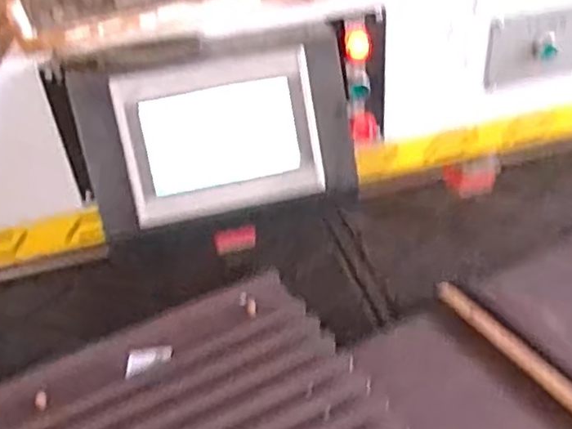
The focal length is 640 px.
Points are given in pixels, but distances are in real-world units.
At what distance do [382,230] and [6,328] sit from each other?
2.063ft

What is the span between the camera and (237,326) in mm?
921

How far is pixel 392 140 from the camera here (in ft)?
2.73

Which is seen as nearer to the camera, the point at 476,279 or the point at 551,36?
the point at 551,36

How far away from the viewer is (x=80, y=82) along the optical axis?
24.93 inches

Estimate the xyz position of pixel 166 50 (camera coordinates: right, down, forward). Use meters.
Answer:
(-0.120, -0.165, 0.646)

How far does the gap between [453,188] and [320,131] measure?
1.488 feet

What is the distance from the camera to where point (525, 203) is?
1120 mm

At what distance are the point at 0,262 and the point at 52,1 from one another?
32.3cm

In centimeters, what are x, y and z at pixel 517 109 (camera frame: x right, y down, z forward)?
(31.0, -14.1, 85.5)

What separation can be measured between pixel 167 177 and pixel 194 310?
334 millimetres

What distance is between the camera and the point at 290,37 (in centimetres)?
68.1

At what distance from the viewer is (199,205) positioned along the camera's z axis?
0.69m

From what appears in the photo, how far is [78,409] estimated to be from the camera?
2.656 feet

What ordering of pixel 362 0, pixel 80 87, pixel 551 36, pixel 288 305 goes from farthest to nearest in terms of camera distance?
1. pixel 288 305
2. pixel 551 36
3. pixel 362 0
4. pixel 80 87

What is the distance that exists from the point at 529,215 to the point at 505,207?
43 mm

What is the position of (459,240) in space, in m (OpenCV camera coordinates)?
(0.290, 0.044, 1.068)

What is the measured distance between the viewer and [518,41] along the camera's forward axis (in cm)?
80.0

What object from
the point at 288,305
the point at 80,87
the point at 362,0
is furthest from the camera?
the point at 288,305

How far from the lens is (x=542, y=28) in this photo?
796 mm

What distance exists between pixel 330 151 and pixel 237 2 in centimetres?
19.9

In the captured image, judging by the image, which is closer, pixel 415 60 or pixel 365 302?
pixel 415 60

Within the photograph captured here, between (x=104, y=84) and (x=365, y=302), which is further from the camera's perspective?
(x=365, y=302)
